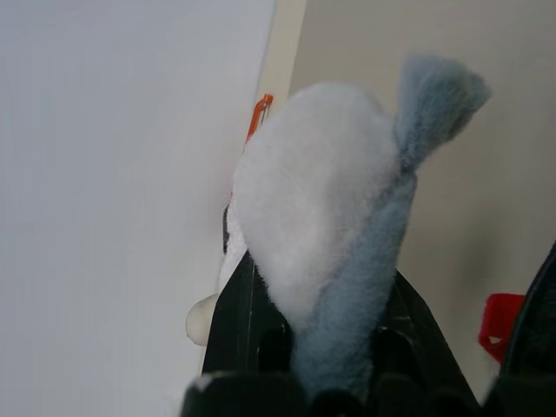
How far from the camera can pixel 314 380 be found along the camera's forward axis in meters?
0.058

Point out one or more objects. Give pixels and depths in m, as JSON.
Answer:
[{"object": "small fluffy greyish-white pouch", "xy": [313, 201], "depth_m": 0.064}]

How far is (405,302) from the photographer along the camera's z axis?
6.4cm

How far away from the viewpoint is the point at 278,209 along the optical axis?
0.067 metres

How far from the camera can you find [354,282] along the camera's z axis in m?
0.059

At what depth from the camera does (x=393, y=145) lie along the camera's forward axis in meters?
0.063

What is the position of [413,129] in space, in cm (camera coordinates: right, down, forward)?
(2.4, -1.4, 6.0)

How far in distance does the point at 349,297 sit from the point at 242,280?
21mm

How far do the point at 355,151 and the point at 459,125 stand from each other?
19 millimetres

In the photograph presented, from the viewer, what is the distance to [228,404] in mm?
49

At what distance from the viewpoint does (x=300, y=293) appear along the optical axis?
0.061 metres

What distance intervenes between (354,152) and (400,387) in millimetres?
41

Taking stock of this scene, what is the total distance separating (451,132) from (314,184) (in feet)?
0.087

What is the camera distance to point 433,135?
0.198 feet

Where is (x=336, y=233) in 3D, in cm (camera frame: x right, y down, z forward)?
(1.0, 0.4, 6.0)
